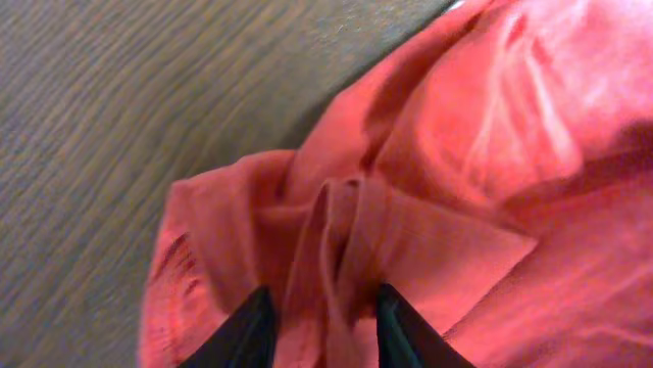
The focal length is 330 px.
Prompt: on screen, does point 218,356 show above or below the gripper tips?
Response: In the photo, point 218,356 is below the gripper tips.

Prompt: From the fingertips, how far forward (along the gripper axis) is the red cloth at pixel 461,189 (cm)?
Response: About 4.0 cm.

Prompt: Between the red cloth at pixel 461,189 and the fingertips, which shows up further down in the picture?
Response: In the picture, the fingertips appear further down.

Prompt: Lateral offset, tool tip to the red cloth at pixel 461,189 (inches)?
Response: Roughly 2.0 in right.

